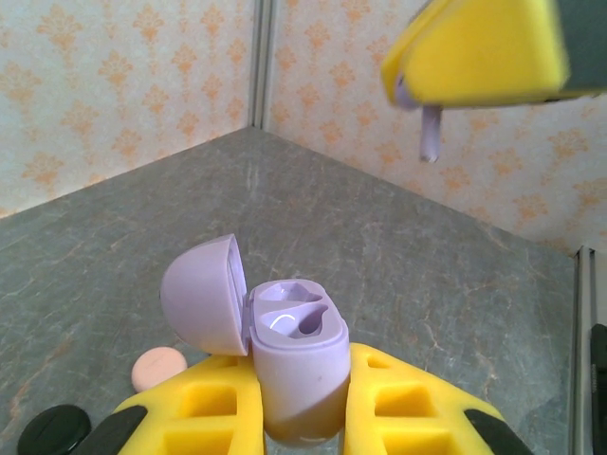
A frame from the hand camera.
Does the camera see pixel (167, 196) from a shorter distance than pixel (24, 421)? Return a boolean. false
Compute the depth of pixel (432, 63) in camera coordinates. 10.3 centimeters
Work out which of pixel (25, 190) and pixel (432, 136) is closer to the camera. pixel (432, 136)
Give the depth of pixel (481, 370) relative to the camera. 41.5 centimeters
